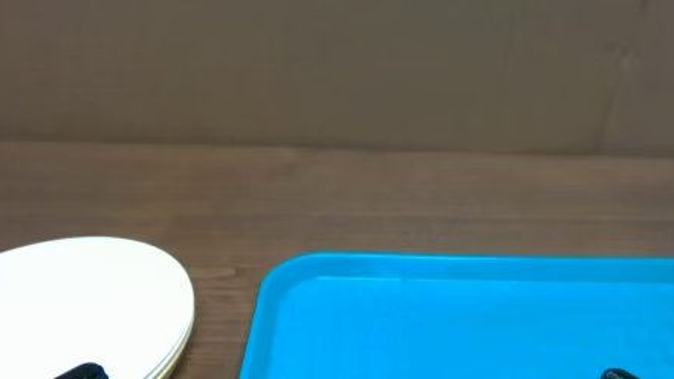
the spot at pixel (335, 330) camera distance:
33.2 centimeters
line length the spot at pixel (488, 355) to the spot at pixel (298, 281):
14.7 centimeters
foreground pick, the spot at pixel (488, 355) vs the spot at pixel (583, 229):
The spot at pixel (488, 355)
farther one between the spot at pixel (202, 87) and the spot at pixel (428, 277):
The spot at pixel (202, 87)
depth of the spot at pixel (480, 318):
34.5 centimeters
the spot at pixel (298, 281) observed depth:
37.6 centimeters
